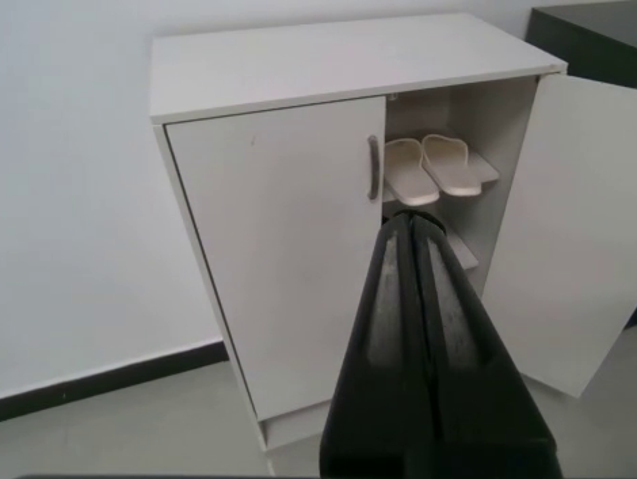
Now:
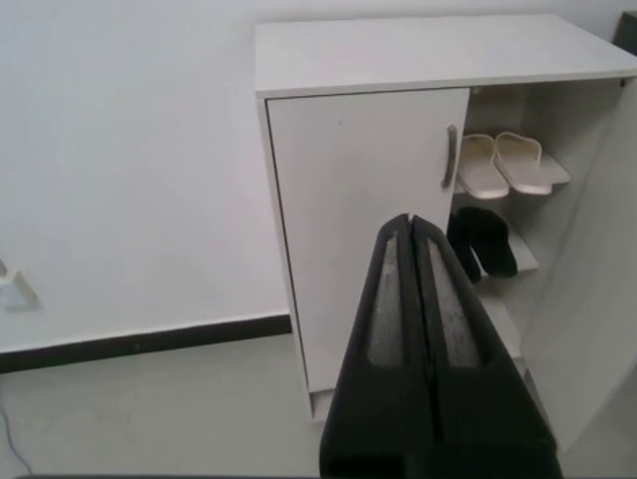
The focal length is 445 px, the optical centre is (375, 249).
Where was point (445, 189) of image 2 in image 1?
[373, 200]
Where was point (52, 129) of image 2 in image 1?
out of view
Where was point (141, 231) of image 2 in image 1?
[51, 271]
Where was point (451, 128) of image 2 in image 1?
[372, 138]
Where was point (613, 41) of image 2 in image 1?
[525, 37]
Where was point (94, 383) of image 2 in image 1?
[15, 443]
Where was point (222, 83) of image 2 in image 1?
[124, 104]
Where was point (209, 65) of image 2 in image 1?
[106, 86]
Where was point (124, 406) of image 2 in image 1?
[53, 463]
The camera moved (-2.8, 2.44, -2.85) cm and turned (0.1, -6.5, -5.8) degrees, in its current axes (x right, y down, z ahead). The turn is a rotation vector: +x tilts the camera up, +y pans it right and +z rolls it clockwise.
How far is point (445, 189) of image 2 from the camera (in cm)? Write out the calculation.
Match in image 1: (373, 200)
Lens distortion: small
Without the rotation = (373, 200) rotated by (-0.1, 6.5, 5.8) degrees = (429, 203)
Disparity in x = 429 - 445 = -16 px
Pixels from centre = 429 - 375 = 54 px
Depth = (focal length * move right - pixels from centre * move ahead) / disparity = (445 * (-2.8) - 54 * (-2.85)) / (-16) = (-1246 - (-153.9)) / (-16) = -1092.1 / (-16) = 68.3 cm
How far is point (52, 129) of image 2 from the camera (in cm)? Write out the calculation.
Match in image 1: out of view, so can't triangulate
Depth by eye ≈ 80.2 cm
